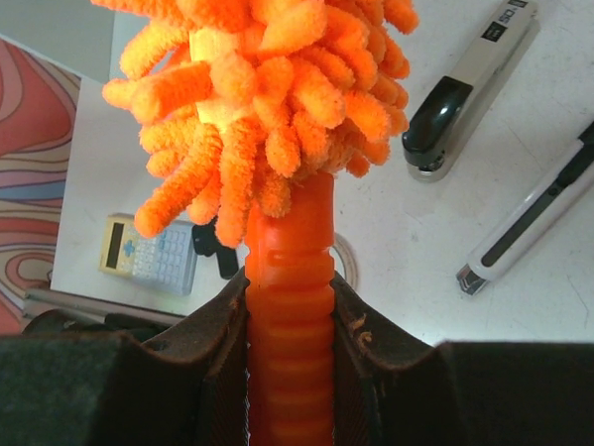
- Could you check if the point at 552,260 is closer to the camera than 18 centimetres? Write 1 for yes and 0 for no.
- 0
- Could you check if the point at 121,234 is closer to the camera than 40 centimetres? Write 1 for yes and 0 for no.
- 0
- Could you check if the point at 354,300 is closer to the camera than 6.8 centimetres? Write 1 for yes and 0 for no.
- 0
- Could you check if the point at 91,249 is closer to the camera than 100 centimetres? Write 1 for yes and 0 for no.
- 1
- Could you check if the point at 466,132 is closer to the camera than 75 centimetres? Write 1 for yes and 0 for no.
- 1
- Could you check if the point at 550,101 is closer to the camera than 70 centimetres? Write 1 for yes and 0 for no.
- 1
